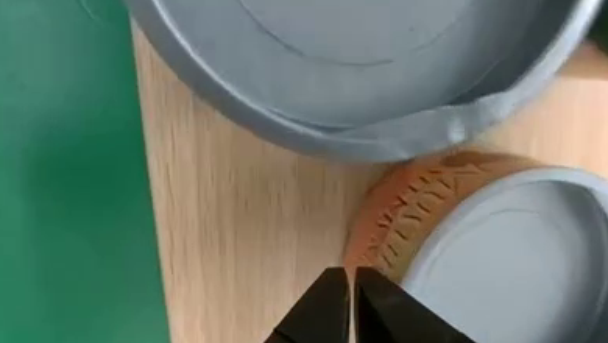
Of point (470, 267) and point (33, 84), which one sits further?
point (33, 84)

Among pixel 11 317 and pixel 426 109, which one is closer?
pixel 426 109

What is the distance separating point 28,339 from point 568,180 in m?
0.166

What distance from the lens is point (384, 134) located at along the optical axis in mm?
69

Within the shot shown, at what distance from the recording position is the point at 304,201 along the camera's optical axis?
12.9 cm

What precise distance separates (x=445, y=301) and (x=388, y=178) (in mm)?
33

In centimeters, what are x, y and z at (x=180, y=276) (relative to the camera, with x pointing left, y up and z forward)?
(3.1, -2.6, 12.5)

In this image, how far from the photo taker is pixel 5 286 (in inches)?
6.26

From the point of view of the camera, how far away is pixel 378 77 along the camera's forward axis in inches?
2.81

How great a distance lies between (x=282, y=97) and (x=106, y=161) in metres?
0.108

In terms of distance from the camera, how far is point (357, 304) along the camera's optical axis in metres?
0.095

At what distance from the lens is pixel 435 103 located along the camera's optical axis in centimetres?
7.3

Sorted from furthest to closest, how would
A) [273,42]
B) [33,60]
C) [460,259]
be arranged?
[33,60]
[460,259]
[273,42]

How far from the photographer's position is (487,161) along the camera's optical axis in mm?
119

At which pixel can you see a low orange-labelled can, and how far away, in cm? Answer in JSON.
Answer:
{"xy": [519, 282], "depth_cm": 12.3}

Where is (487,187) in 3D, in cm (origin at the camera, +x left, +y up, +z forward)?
(-3.8, -0.4, 10.7)

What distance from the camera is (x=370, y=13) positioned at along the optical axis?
71 mm

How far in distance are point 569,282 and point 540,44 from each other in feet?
0.253
